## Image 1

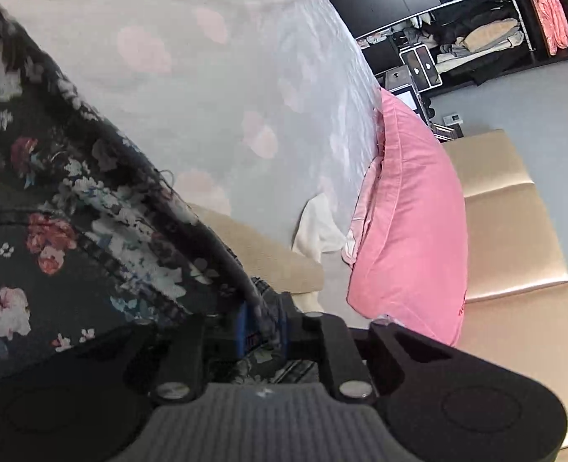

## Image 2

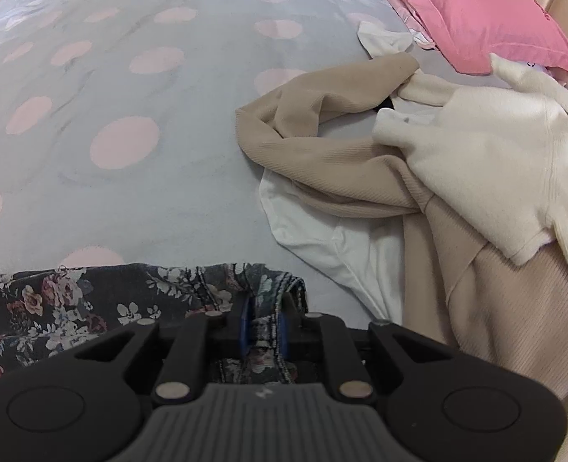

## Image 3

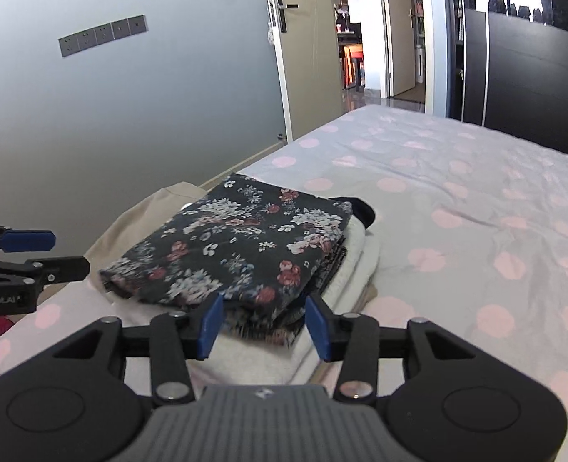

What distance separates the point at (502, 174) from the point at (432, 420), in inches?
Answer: roughly 38 in
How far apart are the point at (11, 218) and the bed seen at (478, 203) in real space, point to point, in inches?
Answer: Close to 66 in.
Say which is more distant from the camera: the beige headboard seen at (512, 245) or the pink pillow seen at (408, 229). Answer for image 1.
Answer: The beige headboard is further.
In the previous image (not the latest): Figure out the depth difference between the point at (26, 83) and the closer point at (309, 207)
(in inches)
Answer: 3 in behind.
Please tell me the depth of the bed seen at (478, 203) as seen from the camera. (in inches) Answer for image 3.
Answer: Looks like 26 in.
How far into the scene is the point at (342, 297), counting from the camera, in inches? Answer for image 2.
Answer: Depth: 8 in.
